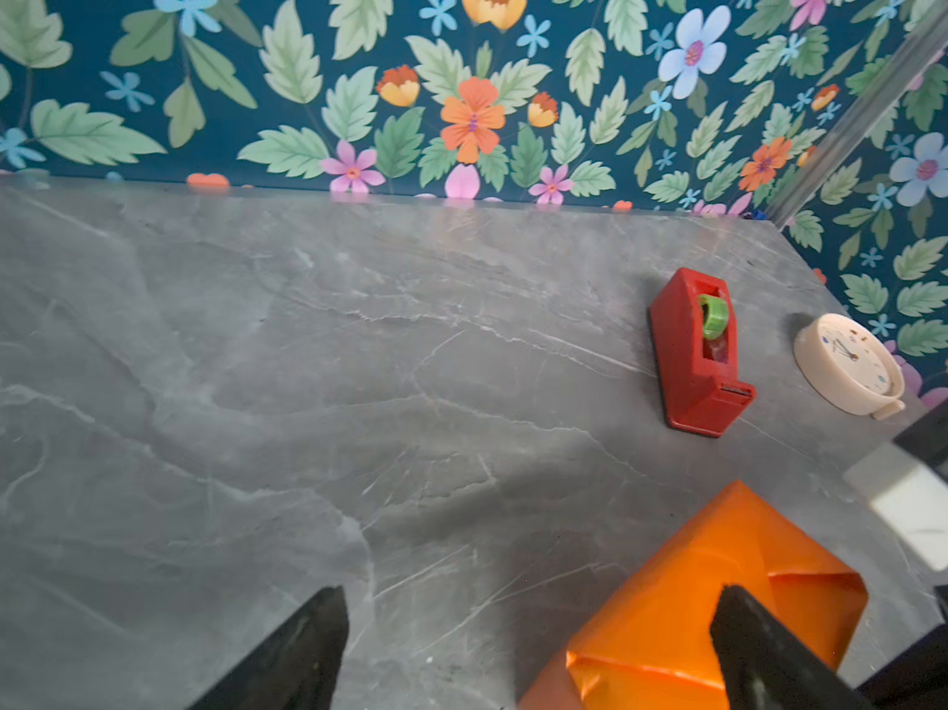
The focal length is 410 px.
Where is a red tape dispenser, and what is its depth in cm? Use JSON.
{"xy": [697, 359], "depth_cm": 39.0}
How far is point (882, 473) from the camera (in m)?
0.139
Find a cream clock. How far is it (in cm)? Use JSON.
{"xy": [849, 363], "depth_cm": 51.3}
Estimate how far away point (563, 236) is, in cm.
51.7
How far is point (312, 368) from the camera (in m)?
0.323
